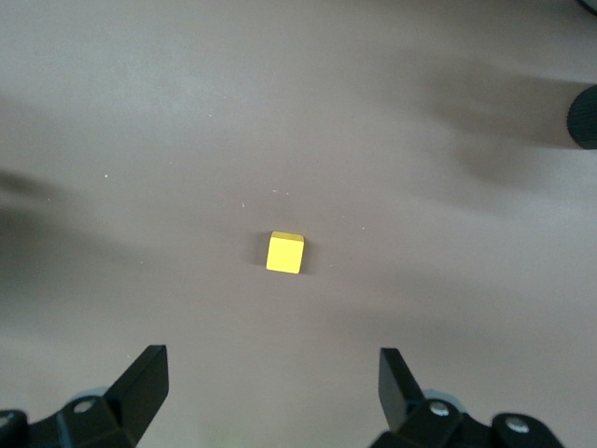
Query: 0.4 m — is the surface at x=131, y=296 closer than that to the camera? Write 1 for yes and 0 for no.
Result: 0
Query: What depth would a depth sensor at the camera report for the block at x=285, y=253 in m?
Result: 0.530 m
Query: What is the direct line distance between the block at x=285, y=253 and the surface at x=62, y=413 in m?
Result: 0.430 m
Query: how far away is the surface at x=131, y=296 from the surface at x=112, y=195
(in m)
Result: 0.168 m
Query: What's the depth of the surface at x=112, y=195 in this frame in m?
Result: 0.566 m
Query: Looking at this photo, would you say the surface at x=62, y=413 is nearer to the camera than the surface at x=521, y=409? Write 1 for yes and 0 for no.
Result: 1
